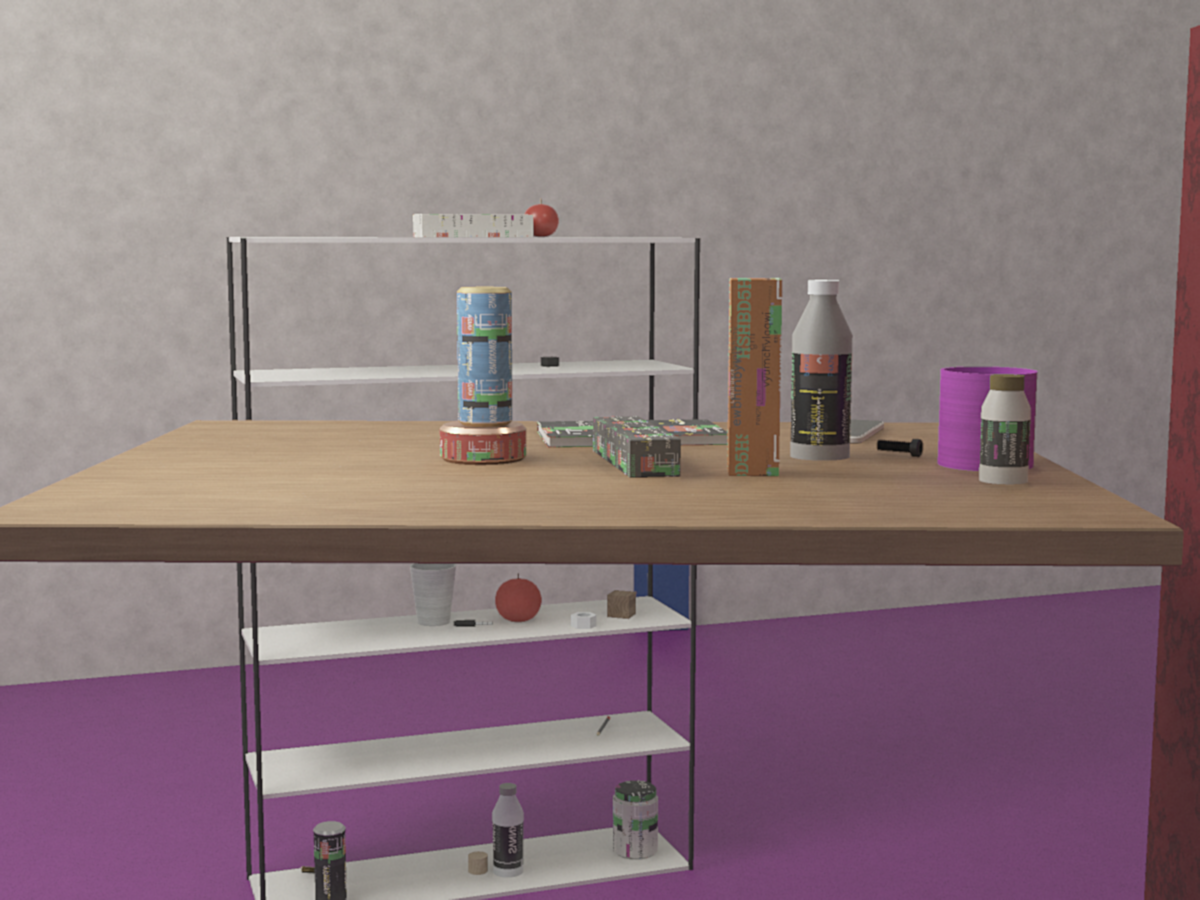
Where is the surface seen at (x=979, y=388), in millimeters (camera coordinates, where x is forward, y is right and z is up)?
(1445, 355, 58)

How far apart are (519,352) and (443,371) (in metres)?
1.63

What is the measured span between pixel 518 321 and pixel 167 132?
1028mm

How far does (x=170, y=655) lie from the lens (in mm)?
4022

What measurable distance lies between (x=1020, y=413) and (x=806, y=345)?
23.2cm

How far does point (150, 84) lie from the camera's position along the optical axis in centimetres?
382.1

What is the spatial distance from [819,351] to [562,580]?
2.90 m

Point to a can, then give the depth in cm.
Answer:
[484, 356], 148.3 cm

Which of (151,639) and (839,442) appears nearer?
(839,442)

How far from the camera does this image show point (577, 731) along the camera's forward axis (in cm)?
282.0

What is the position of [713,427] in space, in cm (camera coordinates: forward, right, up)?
(168.7, 12.4, 2.5)

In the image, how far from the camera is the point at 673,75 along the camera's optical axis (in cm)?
426.2

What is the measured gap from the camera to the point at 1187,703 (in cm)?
177.9

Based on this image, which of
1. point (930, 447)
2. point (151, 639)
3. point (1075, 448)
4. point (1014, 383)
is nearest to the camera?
point (1014, 383)

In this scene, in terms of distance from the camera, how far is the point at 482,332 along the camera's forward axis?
1.48 metres

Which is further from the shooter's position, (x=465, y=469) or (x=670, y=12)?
(x=670, y=12)

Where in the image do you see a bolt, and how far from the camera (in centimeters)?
(902, 447), 154.8 centimeters

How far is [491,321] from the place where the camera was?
1.48m

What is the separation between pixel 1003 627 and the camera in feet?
14.72
